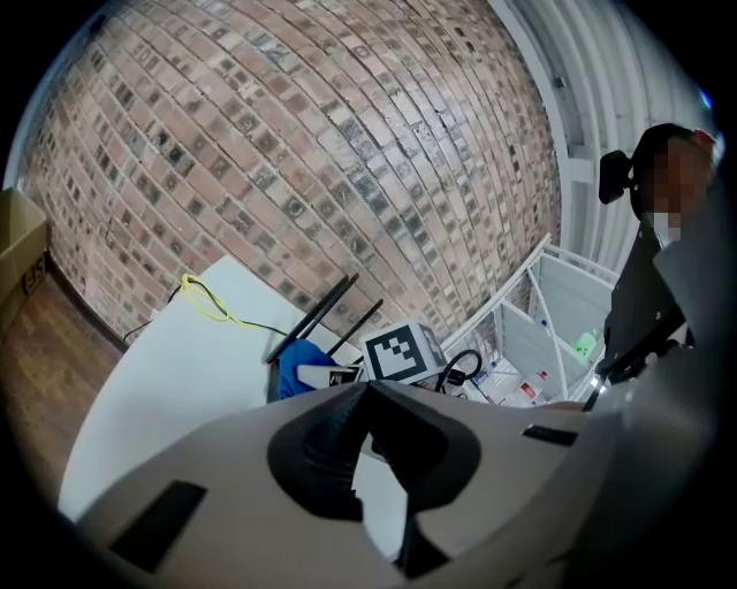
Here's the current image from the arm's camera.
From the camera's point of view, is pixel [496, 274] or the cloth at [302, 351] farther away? pixel [496, 274]
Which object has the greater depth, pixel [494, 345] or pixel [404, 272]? pixel [494, 345]
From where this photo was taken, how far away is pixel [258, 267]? ~17.6 in
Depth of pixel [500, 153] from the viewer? ~19.6 in
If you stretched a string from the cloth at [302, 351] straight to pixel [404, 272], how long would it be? ~17.8 in
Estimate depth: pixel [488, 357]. ~51.9 in
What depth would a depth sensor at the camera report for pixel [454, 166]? ~18.9 in
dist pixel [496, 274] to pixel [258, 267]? ~42.0 in
